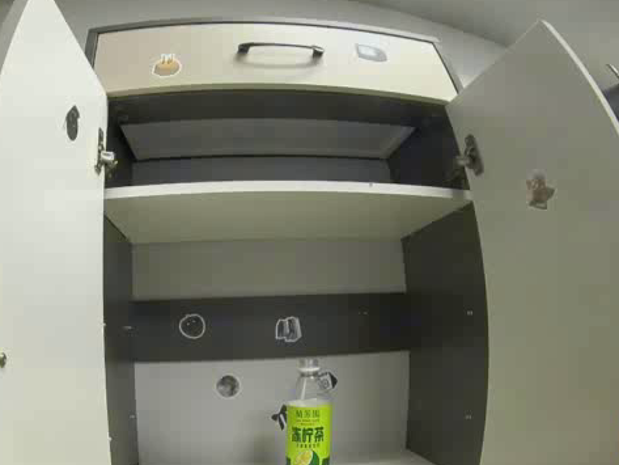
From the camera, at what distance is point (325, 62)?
585mm

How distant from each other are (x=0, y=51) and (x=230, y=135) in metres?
0.501

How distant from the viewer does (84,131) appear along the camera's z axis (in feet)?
1.267

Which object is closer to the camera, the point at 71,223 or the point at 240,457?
the point at 71,223

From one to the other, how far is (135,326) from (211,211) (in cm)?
29.3

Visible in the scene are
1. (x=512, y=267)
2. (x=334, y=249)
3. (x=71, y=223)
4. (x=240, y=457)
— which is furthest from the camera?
(x=334, y=249)

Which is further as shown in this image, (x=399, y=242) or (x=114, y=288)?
(x=399, y=242)

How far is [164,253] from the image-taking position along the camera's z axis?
0.732 metres

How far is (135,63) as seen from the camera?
0.526 metres

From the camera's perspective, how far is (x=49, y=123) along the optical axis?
0.285 meters

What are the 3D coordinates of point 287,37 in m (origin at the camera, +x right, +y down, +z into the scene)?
(-0.010, -0.345, 0.590)

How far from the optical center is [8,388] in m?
0.178

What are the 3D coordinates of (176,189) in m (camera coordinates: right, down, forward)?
(-0.162, -0.065, 0.503)

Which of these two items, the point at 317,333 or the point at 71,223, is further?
the point at 317,333

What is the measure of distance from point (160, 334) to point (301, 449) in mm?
347

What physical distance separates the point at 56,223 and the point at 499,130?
524 millimetres

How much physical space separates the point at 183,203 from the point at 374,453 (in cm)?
61.9

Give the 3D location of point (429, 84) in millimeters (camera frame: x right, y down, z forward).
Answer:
(204, -271, 617)

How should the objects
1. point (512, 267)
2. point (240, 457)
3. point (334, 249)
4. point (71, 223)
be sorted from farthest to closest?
point (334, 249) → point (240, 457) → point (512, 267) → point (71, 223)

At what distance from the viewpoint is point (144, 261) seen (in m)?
0.718

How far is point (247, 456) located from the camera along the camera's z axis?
658mm

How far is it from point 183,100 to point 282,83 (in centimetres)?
14.0

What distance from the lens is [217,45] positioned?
561 mm
